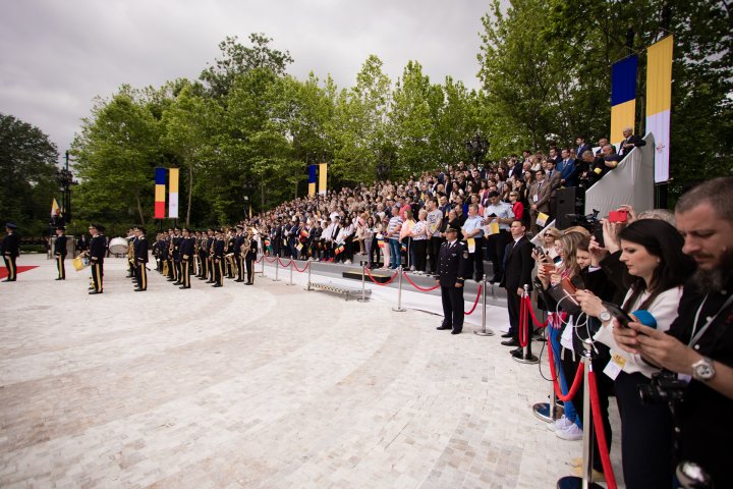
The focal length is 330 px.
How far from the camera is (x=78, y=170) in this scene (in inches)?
1323

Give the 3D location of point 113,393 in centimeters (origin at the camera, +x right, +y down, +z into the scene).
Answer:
(-315, 185, 412)

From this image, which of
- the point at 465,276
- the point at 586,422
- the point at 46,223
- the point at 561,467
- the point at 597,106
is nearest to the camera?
the point at 586,422

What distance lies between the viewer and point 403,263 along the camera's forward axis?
12.3 meters

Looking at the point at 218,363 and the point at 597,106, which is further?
the point at 597,106

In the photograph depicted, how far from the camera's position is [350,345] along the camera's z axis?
6.02 meters

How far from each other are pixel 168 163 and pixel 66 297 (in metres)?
32.6

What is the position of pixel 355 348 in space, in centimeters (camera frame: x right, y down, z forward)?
(-19, 184, 584)

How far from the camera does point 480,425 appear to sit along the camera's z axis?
3445mm

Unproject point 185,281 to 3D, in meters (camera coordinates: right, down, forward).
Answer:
(-7.11, 1.46, 13.05)

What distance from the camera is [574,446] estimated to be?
314 cm

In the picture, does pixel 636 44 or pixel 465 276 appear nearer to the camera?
pixel 465 276

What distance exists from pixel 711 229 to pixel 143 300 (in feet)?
40.5

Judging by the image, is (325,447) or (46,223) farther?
(46,223)

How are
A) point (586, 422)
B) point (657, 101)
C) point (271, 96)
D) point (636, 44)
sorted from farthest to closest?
point (271, 96)
point (636, 44)
point (657, 101)
point (586, 422)

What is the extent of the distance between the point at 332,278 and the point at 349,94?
21.4m

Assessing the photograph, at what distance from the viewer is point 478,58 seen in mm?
22125

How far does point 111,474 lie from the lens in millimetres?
2711

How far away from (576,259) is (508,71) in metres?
20.7

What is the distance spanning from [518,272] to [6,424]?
7004 mm

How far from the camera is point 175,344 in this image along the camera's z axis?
19.7 ft

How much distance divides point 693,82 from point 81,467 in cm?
2250

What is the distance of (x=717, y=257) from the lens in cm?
137
